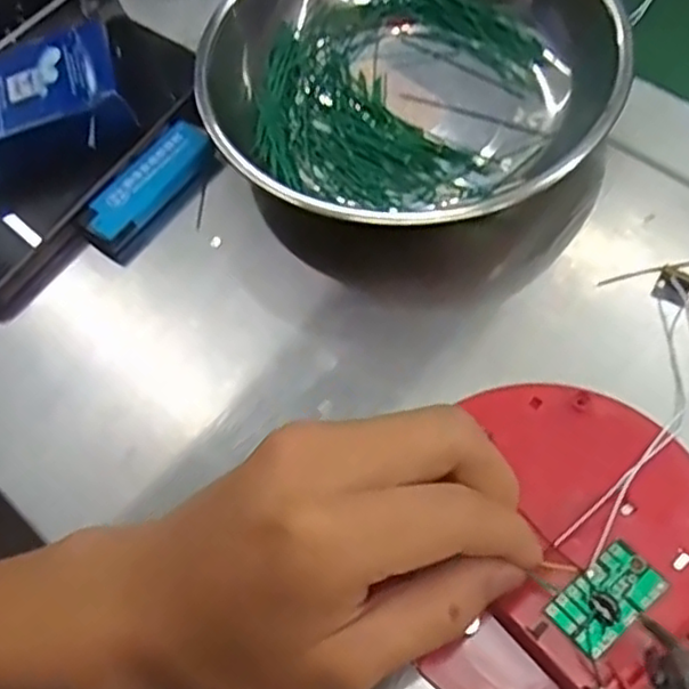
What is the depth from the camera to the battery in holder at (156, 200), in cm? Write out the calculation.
Edges: (94, 246), (206, 134)
Real size across the line of sight: about 7.6 cm
Size in pixels = sqrt((206 - 94)^2 + (246 - 134)^2) = 158 px
Focal length: about 740 px
Distance from the camera = focal length * real size / size in pixels = 740 * 7.6 / 158 = 35.6 cm
